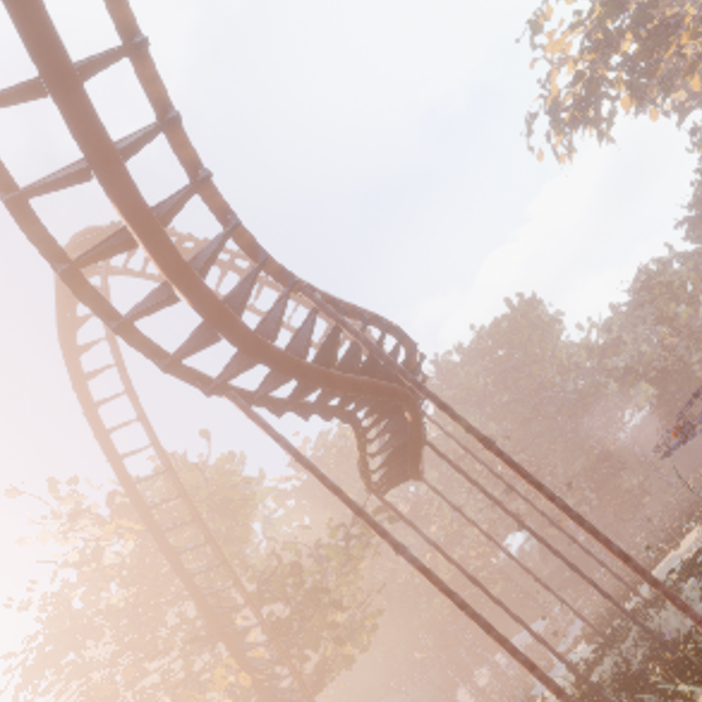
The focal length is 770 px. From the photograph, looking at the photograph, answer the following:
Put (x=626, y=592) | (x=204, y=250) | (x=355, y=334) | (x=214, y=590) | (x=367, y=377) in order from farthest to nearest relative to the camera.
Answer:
(x=626, y=592) > (x=214, y=590) > (x=367, y=377) > (x=355, y=334) > (x=204, y=250)

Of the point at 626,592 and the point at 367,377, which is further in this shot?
the point at 626,592

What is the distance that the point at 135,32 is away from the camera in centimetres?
999

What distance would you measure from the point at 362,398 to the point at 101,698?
18.5 m

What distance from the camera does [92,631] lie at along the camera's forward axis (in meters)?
29.5

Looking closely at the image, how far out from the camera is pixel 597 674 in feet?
79.7

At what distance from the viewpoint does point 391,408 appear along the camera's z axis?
17492 mm

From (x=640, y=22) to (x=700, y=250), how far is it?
35.2 m

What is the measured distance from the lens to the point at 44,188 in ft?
31.5

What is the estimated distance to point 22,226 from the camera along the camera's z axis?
10.1 metres

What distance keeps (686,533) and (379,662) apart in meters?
40.6

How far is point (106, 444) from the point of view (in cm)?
2449

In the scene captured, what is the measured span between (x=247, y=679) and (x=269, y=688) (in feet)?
7.70

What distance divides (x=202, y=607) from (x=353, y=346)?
49.5ft

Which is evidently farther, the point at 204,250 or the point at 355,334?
the point at 355,334

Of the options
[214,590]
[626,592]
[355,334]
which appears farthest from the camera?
[626,592]

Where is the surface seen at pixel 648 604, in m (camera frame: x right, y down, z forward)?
(10.47, 8.99, 24.92)

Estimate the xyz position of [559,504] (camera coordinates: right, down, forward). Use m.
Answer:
(3.03, 2.26, 10.60)

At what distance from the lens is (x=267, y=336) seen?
1198cm

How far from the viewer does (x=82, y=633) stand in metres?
27.3

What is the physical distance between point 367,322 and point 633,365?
68267 millimetres

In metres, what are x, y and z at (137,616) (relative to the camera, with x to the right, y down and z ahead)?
(-7.52, 9.64, 27.13)
